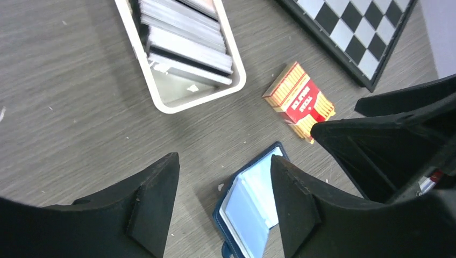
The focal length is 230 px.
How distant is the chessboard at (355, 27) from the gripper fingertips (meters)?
0.342
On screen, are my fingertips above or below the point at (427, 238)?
above
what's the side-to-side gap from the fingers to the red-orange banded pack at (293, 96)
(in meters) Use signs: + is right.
0.095
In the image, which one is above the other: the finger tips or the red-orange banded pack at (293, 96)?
the red-orange banded pack at (293, 96)
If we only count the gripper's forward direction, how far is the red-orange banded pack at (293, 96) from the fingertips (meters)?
0.159
